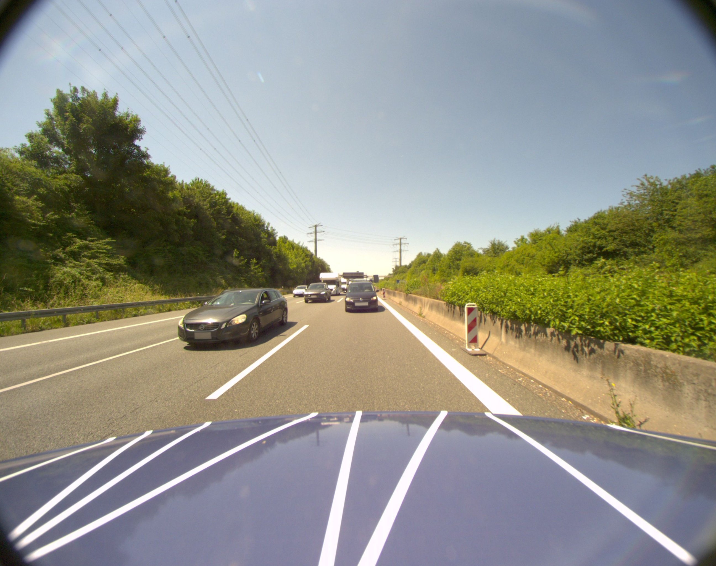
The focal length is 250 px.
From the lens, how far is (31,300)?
12308 millimetres

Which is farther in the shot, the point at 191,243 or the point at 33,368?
the point at 191,243

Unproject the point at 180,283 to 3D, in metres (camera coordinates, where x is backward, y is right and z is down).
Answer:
(-24.40, -17.34, -0.19)

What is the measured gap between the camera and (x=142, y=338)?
27.4 ft

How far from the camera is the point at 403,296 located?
54.1 ft

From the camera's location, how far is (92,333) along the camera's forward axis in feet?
31.6

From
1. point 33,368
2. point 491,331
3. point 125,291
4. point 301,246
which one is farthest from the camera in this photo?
point 301,246

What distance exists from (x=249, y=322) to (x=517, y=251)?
51.0 meters

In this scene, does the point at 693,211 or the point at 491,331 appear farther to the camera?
the point at 693,211

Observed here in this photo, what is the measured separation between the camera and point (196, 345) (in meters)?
5.90

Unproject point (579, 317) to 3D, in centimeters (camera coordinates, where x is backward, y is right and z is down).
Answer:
(-315, 275, 39)

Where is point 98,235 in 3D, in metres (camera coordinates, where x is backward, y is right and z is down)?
(-19.29, -20.00, -3.81)

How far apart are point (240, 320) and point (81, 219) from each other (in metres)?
22.7

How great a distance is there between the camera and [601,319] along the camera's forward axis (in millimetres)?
2794

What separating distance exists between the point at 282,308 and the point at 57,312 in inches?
395

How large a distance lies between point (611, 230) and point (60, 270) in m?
46.9

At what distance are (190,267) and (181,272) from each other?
1563 mm

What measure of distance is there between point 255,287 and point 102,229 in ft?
64.3

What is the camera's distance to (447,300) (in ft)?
25.6

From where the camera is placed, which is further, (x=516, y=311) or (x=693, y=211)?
(x=693, y=211)

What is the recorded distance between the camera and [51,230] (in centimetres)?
1654

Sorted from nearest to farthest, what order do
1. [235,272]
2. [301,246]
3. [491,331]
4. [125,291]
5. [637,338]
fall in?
[637,338], [491,331], [125,291], [235,272], [301,246]

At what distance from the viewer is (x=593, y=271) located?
93.6 ft
